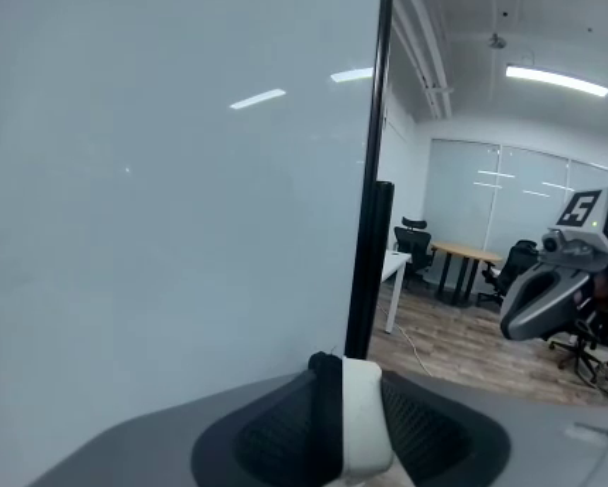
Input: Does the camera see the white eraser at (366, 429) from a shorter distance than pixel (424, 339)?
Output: Yes
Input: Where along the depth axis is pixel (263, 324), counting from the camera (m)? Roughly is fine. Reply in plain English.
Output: Measured from the camera, pixel (263, 324) is 0.1 m away.
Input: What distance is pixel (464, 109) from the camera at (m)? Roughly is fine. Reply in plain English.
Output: Relative to the camera, pixel (464, 109) sits at a depth of 2.5 m.
